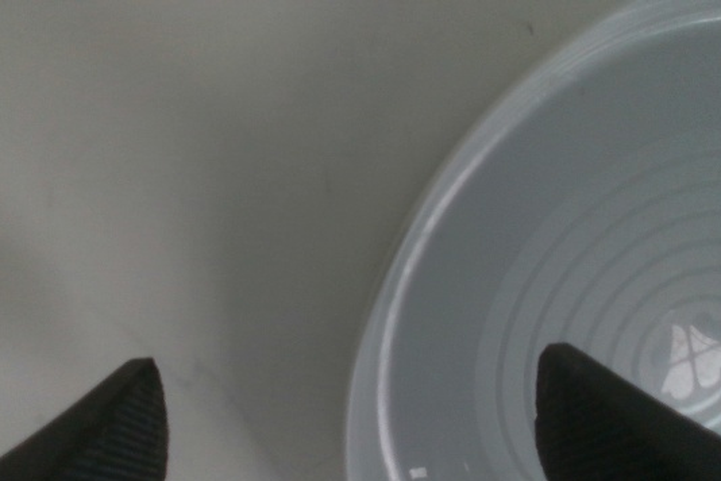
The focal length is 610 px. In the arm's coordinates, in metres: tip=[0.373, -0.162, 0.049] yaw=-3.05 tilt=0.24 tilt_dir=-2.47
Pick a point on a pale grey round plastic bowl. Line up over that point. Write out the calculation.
Pale grey round plastic bowl: pixel (578, 270)
Going straight down, the gripper lands at: (339, 350)
Error right in the picture ≈ 0.057 m
Error up in the picture ≈ 0.013 m
Picture right, in the arm's axes = (cos(yaw), sin(yaw)) = (cos(-3.05), sin(-3.05)) = (-0.996, -0.091)
Picture up, in the arm's axes = (-sin(yaw), cos(yaw)) = (0.091, -0.996)
Move = error right × picture right + error up × picture up = 0.057 × (-0.996, -0.091) + 0.013 × (0.091, -0.996) = (-0.056, -0.018) m
New position = tip + move = (0.373, -0.162) + (-0.056, -0.018) = (0.317, -0.180) m
Length of the move = √((-0.056)² + (-0.018)²) = 0.059 m
Lined up before the move (within 0.02 m)? 0.059 ≥ 0.02, so no
